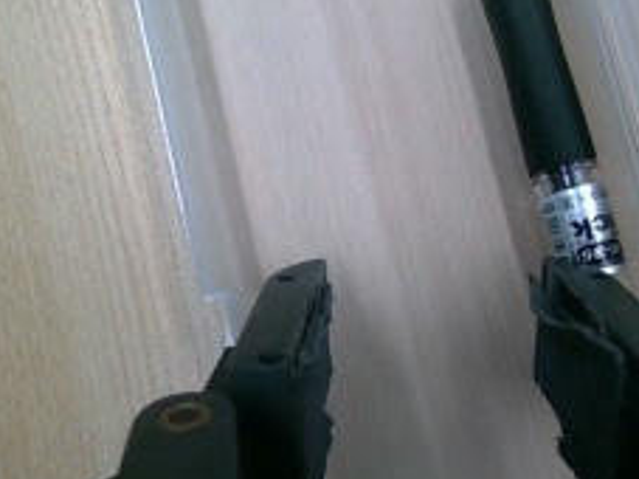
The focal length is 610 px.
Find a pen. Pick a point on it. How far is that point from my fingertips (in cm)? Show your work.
Where the fingertips would meet: pixel (430, 300), depth ≈ 11.2 cm
Pen: pixel (547, 105), depth ≈ 10.5 cm
Forward = object depth - fingertip depth = 10.5 - 11.2 = -0.7 cm
Right of the fingertips ≈ 2.0 cm
Down from the fingertips ≈ -3.4 cm
Distance = √(forward² + right² + down²) = √((-0.7)² + 2.0² + (-3.4)²) = 4.0 cm
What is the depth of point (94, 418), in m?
0.111
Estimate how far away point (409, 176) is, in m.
0.114
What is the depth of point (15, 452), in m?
0.110
